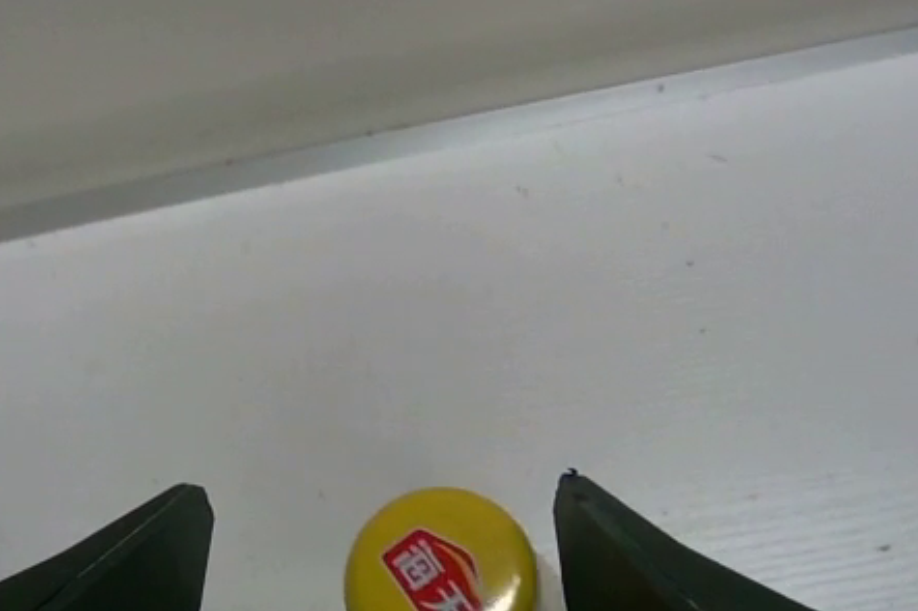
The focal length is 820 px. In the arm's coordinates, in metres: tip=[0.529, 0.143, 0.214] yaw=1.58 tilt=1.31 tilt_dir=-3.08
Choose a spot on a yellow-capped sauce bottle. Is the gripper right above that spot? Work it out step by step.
Yellow-capped sauce bottle: pixel (444, 585)
Spot straight below the gripper: (380, 500)
Gap right in the image ≈ 0.012 m
Gap up in the image ≈ -0.017 m
Image right, in the arm's axes = (cos(yaw), sin(yaw)) = (cos(1.58), sin(1.58)) = (-0.009, 1.000)
Image up, in the arm's axes = (-sin(yaw), cos(yaw)) = (-1.000, -0.009)
Move = gap right · image right + gap up · image up = 0.012 · (-0.009, 1.000) + (-0.017) · (-1.000, -0.009) = (0.017, 0.012) m
Target = tip + move = (0.529, 0.143) + (0.017, 0.012) = (0.546, 0.155) m
Length of the move = √(0.017² + 0.012²) = 0.021 m
Lined up (within 0.02 m)? 0.021 ≥ 0.02, so no
